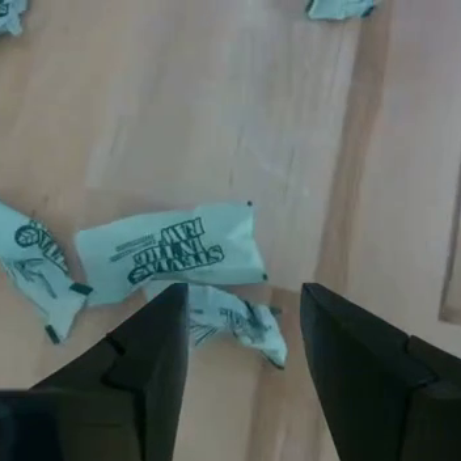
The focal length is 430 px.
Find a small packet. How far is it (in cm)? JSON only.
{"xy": [16, 240], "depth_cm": 14.5}
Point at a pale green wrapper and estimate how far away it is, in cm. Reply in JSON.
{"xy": [223, 314], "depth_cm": 13.9}
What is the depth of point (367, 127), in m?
0.153
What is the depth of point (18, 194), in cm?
15.3
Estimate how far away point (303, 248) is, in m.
0.148
